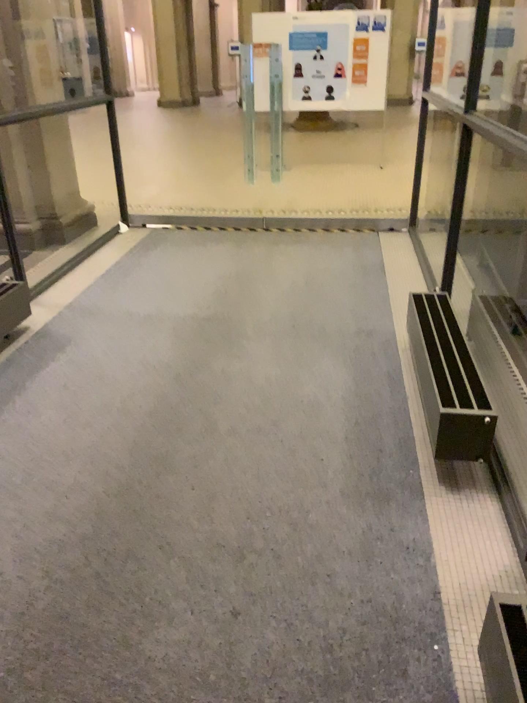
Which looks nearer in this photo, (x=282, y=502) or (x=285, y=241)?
(x=282, y=502)

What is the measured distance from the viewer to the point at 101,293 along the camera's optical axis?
4.00 metres

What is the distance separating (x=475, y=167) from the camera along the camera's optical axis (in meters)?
4.34

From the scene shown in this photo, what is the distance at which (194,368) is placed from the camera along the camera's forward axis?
9.91 ft

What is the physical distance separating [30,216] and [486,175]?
365 cm

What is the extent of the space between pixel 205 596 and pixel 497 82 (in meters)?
4.12

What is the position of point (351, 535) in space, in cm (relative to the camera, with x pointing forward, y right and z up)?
(195, 30, -64)

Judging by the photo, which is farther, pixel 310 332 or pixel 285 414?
pixel 310 332

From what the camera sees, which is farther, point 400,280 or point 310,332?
point 400,280

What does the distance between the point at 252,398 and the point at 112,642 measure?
1326 mm

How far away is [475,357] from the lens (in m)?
2.46

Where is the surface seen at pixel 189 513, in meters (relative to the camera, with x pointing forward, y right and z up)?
(2.06, -0.26, -0.60)

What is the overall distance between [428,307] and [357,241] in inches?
81.0

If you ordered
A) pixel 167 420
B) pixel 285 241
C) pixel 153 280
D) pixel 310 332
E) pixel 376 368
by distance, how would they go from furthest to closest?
pixel 285 241, pixel 153 280, pixel 310 332, pixel 376 368, pixel 167 420

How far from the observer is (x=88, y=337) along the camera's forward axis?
3365 mm

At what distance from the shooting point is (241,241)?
4.95 m

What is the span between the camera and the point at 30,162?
4957mm

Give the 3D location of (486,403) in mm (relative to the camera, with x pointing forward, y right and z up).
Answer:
(2141, 822, -220)

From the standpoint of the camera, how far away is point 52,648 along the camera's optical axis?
5.24ft

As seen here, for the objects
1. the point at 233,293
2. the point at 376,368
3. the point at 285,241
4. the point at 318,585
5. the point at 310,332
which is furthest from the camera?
the point at 285,241

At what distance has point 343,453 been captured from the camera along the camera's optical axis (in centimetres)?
235

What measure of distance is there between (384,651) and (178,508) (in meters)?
0.85

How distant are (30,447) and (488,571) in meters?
1.81
